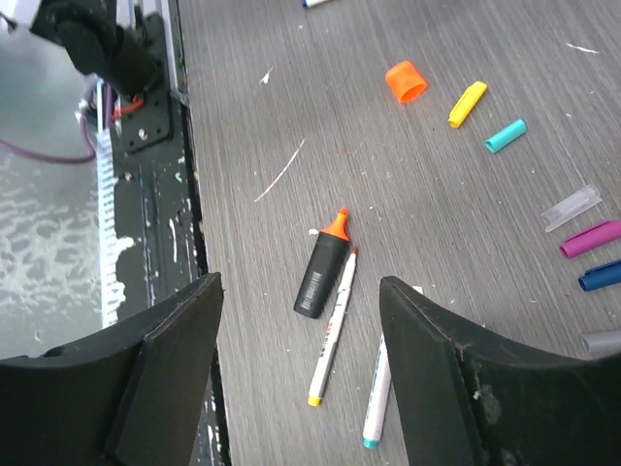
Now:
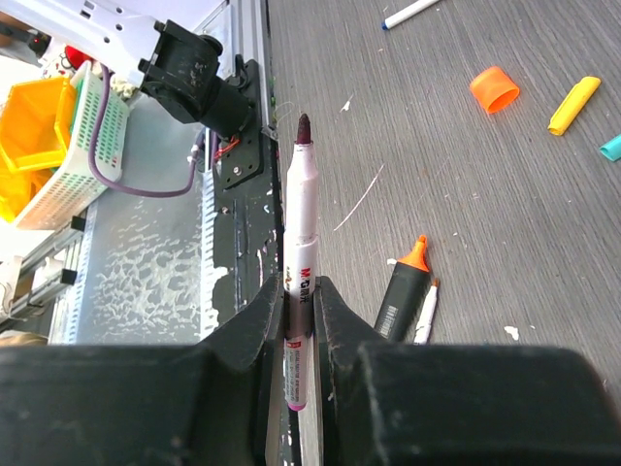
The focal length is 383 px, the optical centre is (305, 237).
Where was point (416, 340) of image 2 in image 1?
[338, 302]
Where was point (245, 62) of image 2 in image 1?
[146, 15]
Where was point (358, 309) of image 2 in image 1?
[281, 276]
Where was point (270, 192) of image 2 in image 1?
[182, 160]
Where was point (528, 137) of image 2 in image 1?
[432, 126]
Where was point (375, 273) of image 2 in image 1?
[297, 242]
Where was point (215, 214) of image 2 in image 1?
[116, 179]
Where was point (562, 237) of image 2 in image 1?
[456, 212]
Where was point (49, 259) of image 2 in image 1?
out of view
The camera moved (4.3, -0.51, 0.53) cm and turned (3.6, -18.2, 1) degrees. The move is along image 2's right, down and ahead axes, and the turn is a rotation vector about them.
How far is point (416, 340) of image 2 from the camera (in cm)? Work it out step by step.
In image 1: (338, 302)
Lens distortion: small
With the camera's turn undone = (338, 302) rotated by (-3.6, 18.2, -1) degrees = (472, 332)
Shift in x = 472 - 416 = 56 px
Pixels from centre = 472 - 305 = 167 px
Depth = (focal length * move right - pixels from centre * move ahead) / shift = (383 * 4.3 - 167 * 0.53) / 56 = (1646.9 - 88.51) / 56 = 1558.39 / 56 = 27.8 cm
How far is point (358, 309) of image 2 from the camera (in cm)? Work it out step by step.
In image 1: (281, 276)
Lens distortion: small
With the camera's turn undone = (281, 276) rotated by (-3.6, 18.2, -1) degrees = (406, 302)
Shift in x = 406 - 358 = 48 px
Pixels from centre = 406 - 305 = 101 px
Depth = (focal length * move right - pixels from centre * move ahead) / shift = (383 * 4.3 - 101 * 0.53) / 48 = (1646.9 - 53.53) / 48 = 1593.37 / 48 = 33.2 cm
